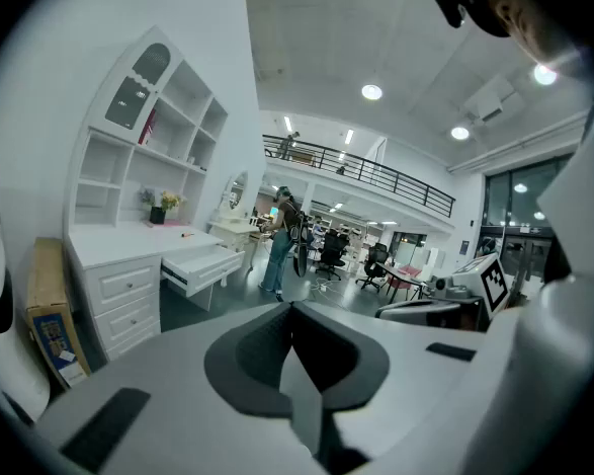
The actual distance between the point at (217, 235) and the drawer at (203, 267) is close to 1.2 m.
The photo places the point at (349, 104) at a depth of 3.7 m.
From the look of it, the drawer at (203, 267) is 0.7 m from the camera.
